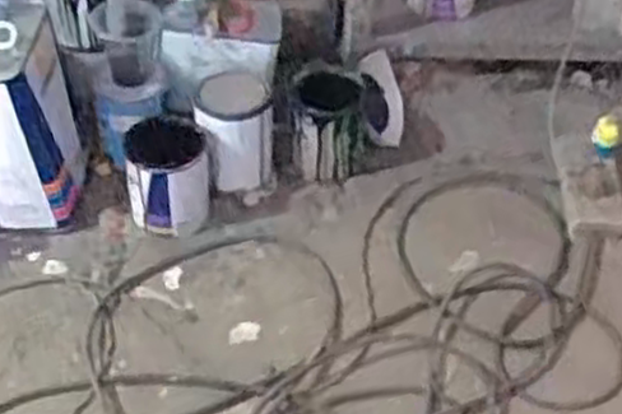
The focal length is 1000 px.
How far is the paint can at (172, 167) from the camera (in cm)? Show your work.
Edge pixels: (167, 114), (167, 236)
Actual span ≈ 16.5 cm
Apparent span = 236 − 114 = 122 px
Depth = focal length × actual span ÷ apparent span = 1000 × 16.5 ÷ 122 = 135.2 cm
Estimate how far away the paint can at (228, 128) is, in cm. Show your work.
Edge pixels: (248, 70), (248, 202)
Actual span ≈ 18.5 cm
Apparent span = 202 − 70 = 132 px
Depth = focal length × actual span ÷ apparent span = 1000 × 18.5 ÷ 132 = 140.2 cm
